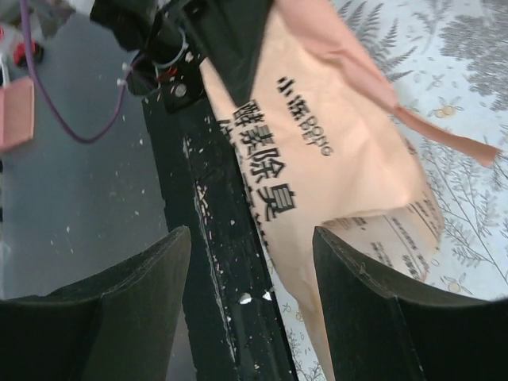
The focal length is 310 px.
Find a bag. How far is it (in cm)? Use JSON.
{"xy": [325, 159], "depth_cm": 20.4}
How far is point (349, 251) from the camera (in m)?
0.109
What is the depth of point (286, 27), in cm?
21.7
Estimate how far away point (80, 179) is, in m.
0.522
